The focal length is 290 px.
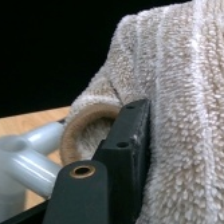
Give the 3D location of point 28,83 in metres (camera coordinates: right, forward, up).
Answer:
(-0.316, 1.250, 0.111)

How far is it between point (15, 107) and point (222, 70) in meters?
1.243

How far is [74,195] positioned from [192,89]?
4.8cm

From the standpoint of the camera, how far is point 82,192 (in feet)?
0.223

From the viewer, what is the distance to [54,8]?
3.828 feet

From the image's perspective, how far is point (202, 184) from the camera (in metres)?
0.074

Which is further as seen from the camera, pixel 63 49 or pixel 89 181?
pixel 63 49

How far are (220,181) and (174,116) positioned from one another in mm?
25

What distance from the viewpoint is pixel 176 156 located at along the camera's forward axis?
0.270ft

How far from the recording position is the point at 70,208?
6.3 centimetres

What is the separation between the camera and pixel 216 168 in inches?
2.96

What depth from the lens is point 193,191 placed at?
0.075 metres

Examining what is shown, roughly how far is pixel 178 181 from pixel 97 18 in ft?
4.200

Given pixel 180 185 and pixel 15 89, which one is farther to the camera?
pixel 15 89

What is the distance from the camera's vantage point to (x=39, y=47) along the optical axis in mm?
1206

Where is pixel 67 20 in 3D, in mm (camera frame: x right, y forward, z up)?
(-166, 1220, 361)
